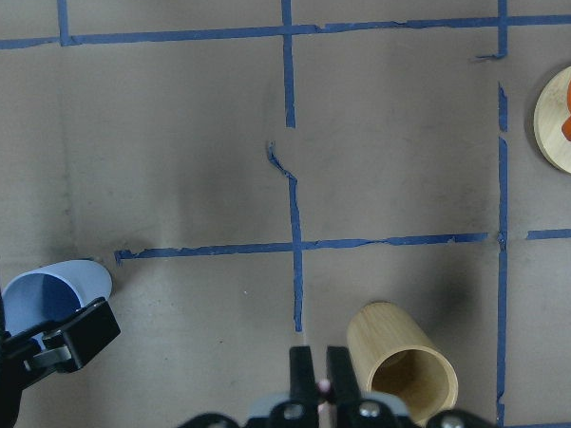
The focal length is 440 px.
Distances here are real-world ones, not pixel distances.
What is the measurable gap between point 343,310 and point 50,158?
1.219 feet

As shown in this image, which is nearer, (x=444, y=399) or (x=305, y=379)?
(x=305, y=379)

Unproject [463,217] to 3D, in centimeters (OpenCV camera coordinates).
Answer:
(20.2, 0.4, 49.6)

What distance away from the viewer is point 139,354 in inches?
20.27

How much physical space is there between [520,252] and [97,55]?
52.1 centimetres

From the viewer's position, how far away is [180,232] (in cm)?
49.8

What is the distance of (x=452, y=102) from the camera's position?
0.482 metres

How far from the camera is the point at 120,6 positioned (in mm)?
470

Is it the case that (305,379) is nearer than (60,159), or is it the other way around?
(305,379)

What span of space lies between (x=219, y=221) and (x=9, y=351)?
0.838 feet

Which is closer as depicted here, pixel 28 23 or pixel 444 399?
pixel 444 399

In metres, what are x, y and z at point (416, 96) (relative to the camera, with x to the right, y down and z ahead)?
(0.144, -0.130, 0.481)

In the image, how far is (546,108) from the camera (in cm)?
47.1

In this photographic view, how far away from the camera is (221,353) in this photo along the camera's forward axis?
51.5cm

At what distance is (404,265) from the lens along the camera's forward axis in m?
0.503

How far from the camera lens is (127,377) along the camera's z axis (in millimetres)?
518

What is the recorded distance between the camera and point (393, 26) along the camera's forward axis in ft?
1.550

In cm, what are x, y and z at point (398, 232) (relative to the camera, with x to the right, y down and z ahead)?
(12.9, 2.2, 49.8)

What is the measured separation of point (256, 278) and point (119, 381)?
0.205 m

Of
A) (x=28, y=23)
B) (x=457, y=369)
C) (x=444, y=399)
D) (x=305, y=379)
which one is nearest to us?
(x=305, y=379)

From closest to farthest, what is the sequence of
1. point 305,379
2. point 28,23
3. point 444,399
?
point 305,379
point 444,399
point 28,23

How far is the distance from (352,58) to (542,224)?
0.942 ft

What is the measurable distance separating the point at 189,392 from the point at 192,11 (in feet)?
1.416
